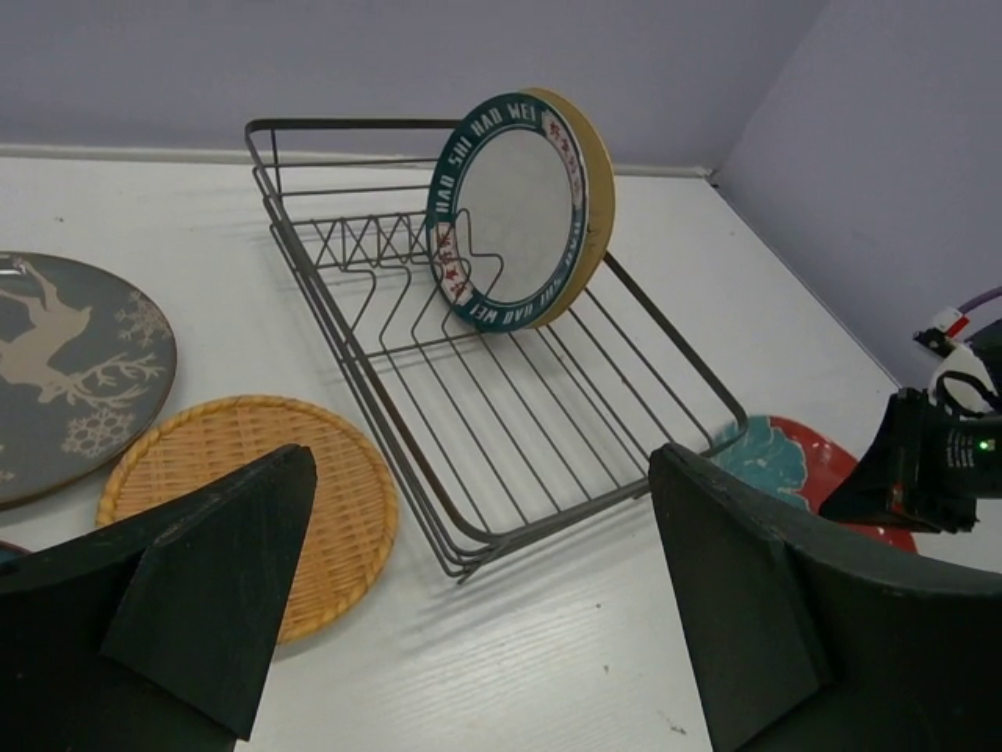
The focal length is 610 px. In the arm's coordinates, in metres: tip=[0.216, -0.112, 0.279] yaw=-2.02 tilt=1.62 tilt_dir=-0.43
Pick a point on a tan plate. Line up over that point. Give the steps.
Tan plate: at (210, 439)
Going straight down, the gripper lands at: (353, 723)
Error right in the picture ≈ -0.124 m
Error up in the picture ≈ 0.160 m
Picture right, in the arm's axes = (cos(yaw), sin(yaw)) = (cos(-2.02), sin(-2.02)) = (-0.434, -0.901)
Picture up, in the arm's axes = (-sin(yaw), cos(yaw)) = (0.901, -0.434)
Move = error right · picture right + error up · picture up = -0.124 · (-0.434, -0.901) + 0.160 · (0.901, -0.434) = (0.198, 0.042) m
Target = tip + move = (0.216, -0.112) + (0.198, 0.042) = (0.414, -0.070) m
Length of the move = √(0.198² + 0.042²) = 0.202 m
Lined up to begin with (within 0.02 m)? 0.202 ≥ 0.02, so no
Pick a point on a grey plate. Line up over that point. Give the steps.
Grey plate: at (88, 353)
Going straight down, the gripper lands at: (353, 723)
Error right in the picture ≈ -0.224 m
Error up in the picture ≈ 0.215 m
Picture right, in the arm's axes = (cos(yaw), sin(yaw)) = (cos(-2.02), sin(-2.02)) = (-0.434, -0.901)
Picture up, in the arm's axes = (-sin(yaw), cos(yaw)) = (0.901, -0.434)
Move = error right · picture right + error up · picture up = -0.224 · (-0.434, -0.901) + 0.215 · (0.901, -0.434) = (0.291, 0.109) m
Target = tip + move = (0.216, -0.112) + (0.291, 0.109) = (0.507, -0.003) m
Length of the move = √(0.291² + 0.109²) = 0.311 m
Lined up to begin with (within 0.02 m)? 0.311 ≥ 0.02, so no
